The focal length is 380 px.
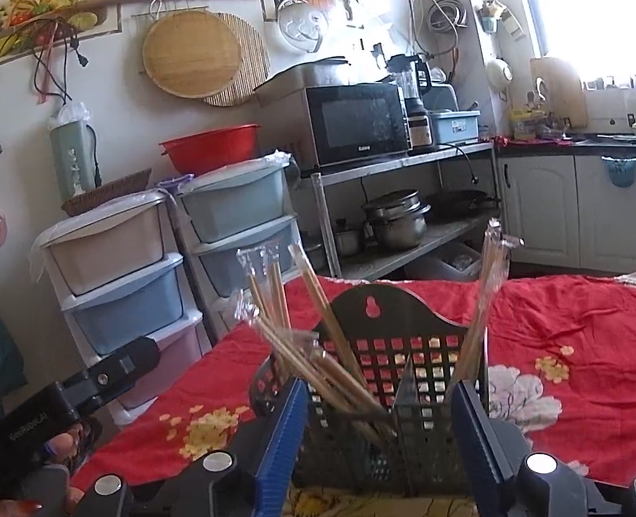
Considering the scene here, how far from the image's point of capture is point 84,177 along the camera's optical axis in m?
0.97

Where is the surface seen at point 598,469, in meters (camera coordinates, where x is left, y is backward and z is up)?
(-0.214, -0.203, -0.162)

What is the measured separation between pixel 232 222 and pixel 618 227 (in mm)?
1668

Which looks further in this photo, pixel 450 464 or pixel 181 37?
pixel 181 37

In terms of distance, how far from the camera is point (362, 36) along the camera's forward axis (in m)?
1.68

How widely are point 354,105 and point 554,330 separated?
999mm

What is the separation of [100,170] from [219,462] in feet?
4.07

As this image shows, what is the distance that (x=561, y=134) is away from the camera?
1640 millimetres

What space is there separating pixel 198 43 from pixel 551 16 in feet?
6.91

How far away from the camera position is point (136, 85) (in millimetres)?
1091

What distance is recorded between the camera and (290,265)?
115.5 centimetres

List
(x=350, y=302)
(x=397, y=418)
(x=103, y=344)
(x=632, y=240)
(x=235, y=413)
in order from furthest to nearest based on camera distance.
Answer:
(x=632, y=240) > (x=103, y=344) > (x=235, y=413) > (x=350, y=302) > (x=397, y=418)

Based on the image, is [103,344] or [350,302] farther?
[103,344]

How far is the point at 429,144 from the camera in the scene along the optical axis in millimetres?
1468

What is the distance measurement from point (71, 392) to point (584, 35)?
2.69 m

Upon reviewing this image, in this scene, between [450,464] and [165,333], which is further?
[165,333]

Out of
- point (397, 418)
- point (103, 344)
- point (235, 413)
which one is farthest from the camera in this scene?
point (103, 344)

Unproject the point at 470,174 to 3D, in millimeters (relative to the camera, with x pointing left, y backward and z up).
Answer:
(-826, -1958, 482)

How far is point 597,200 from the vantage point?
56.39 inches

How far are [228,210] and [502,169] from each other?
1.47m

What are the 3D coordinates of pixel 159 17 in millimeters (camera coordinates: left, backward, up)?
(605, -1092, 870)

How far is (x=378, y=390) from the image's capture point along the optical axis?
0.31 metres

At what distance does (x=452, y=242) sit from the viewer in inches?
68.54
